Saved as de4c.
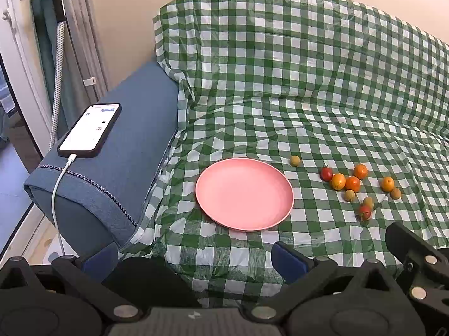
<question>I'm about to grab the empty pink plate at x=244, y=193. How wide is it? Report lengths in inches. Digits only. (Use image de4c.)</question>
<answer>8.0</answer>
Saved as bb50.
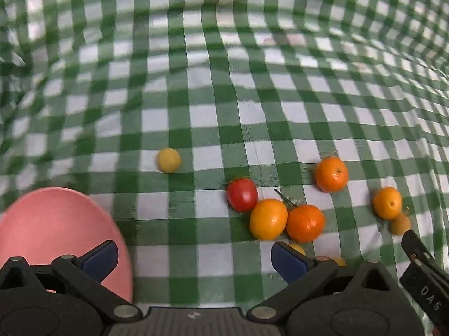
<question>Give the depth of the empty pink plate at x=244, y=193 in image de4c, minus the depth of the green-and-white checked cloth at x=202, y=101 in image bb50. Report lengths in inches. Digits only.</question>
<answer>7.6</answer>
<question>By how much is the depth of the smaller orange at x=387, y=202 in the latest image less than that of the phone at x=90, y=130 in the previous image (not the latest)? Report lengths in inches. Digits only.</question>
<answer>6.9</answer>
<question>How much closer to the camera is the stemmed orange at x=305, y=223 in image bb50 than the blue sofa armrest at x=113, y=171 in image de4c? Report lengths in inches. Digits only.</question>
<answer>6.2</answer>
